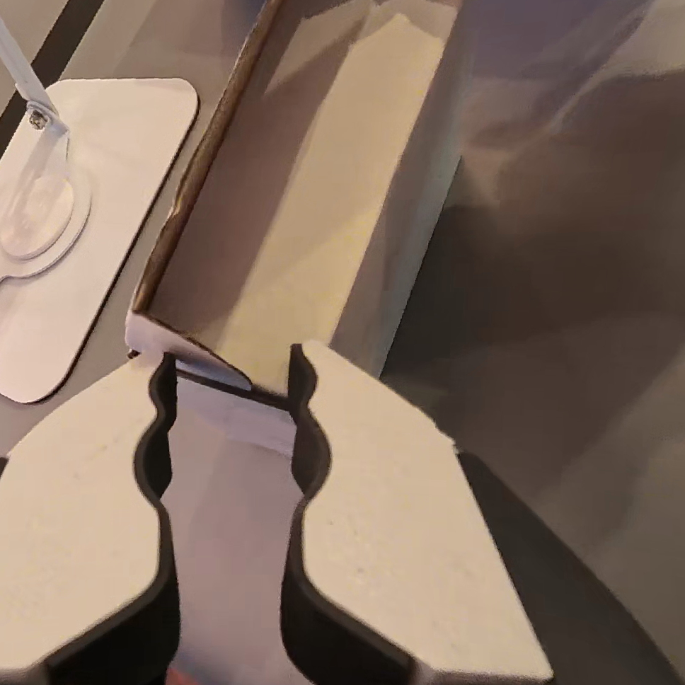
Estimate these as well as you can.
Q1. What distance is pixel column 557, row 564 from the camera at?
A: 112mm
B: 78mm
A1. B

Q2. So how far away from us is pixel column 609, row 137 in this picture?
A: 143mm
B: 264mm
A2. B

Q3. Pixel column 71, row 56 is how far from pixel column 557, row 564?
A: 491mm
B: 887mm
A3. A

